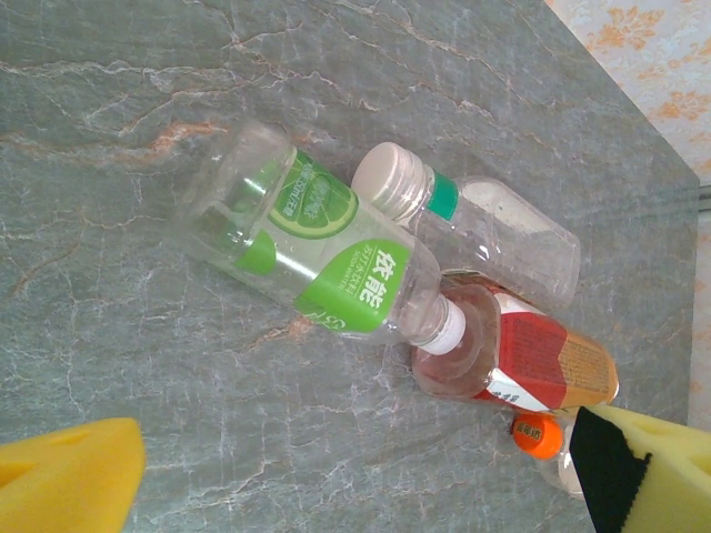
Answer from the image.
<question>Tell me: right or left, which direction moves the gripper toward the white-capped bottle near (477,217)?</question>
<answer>Right</answer>
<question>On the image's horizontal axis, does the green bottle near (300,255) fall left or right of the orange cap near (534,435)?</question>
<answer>Left</answer>
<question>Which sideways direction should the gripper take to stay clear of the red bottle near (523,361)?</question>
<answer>Left</answer>
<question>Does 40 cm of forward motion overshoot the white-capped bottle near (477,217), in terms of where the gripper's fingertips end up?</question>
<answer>Yes</answer>
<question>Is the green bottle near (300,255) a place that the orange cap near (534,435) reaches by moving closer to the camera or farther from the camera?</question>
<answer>Closer</answer>
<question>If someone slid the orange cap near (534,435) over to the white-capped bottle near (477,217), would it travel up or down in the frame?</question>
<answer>Up</answer>
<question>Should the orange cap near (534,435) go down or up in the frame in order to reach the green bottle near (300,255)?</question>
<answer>Up</answer>
